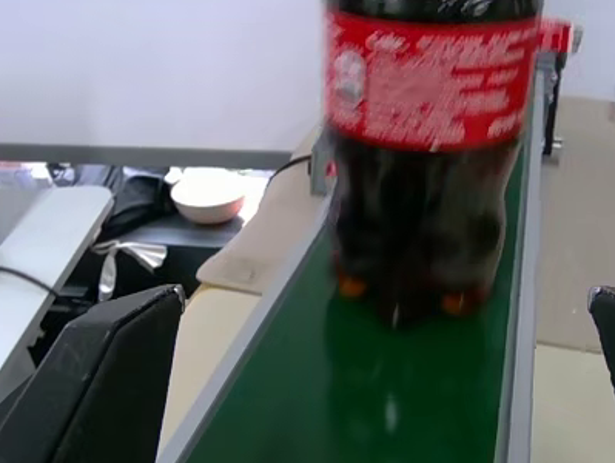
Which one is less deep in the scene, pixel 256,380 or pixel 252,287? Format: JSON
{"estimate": "pixel 256,380"}
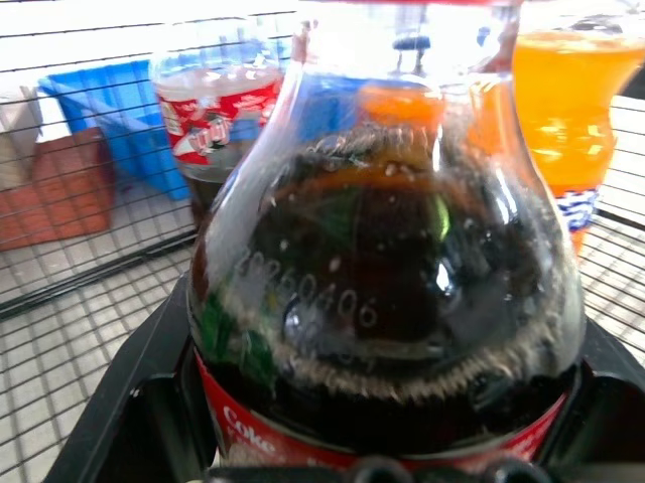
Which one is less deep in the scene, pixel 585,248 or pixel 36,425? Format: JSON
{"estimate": "pixel 36,425"}
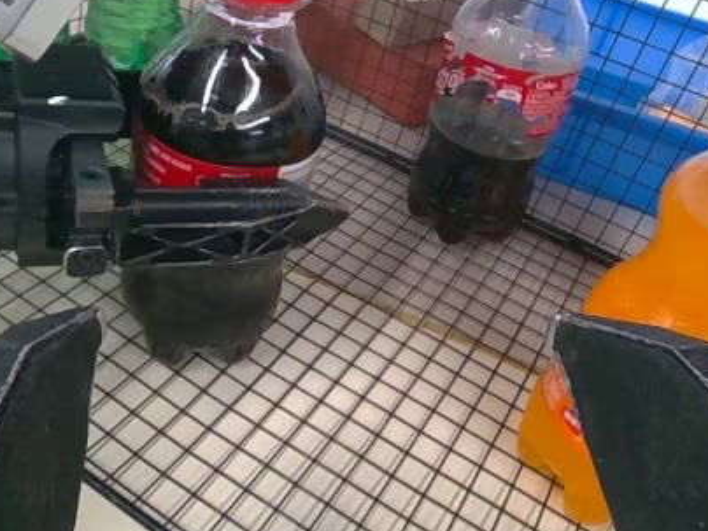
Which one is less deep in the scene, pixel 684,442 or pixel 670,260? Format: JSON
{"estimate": "pixel 684,442"}
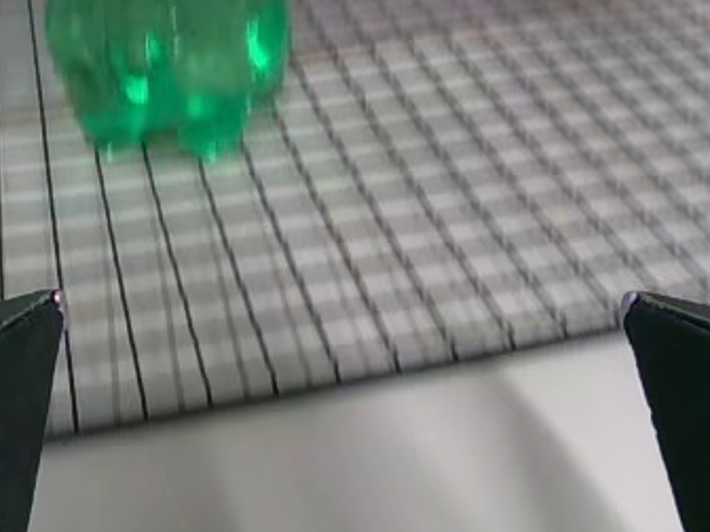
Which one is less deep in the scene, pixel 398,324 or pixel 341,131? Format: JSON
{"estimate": "pixel 398,324"}
